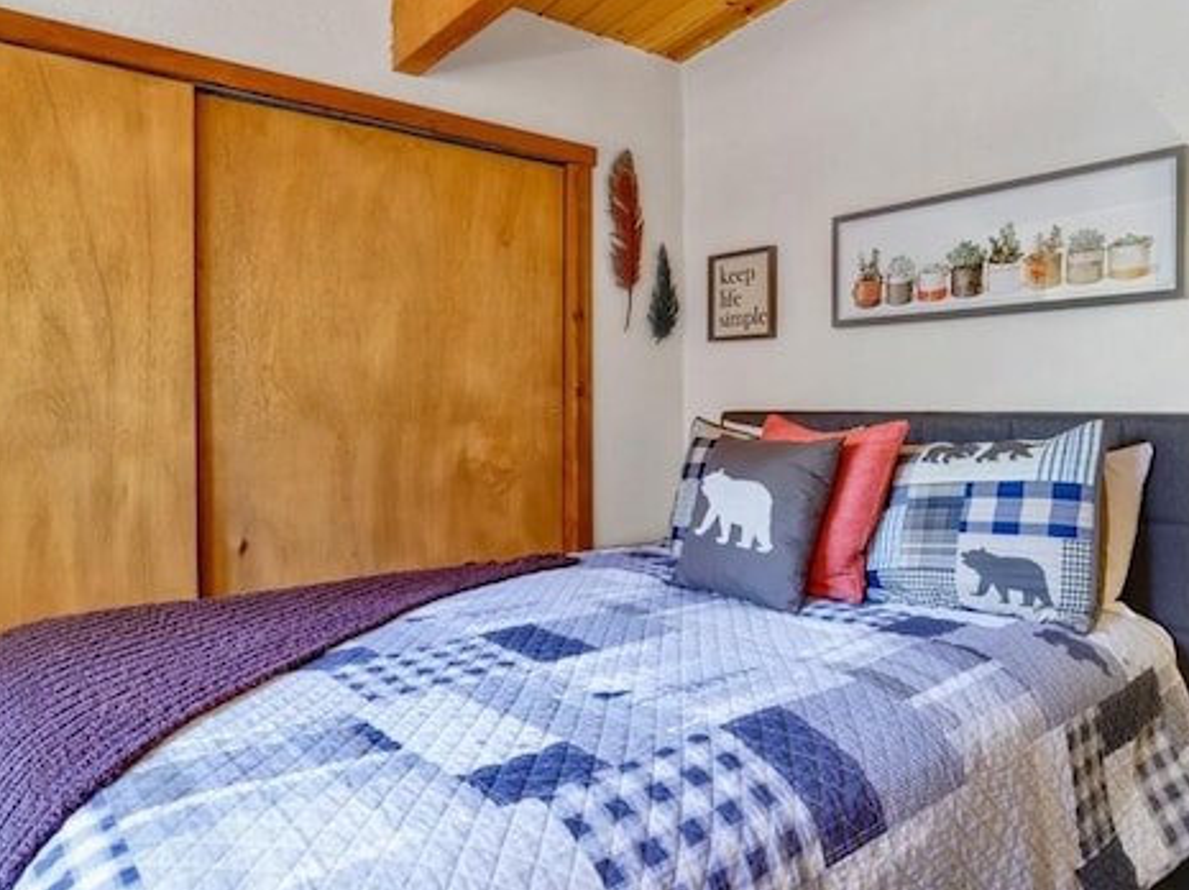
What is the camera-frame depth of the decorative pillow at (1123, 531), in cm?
186.2
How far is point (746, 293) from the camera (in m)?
2.97
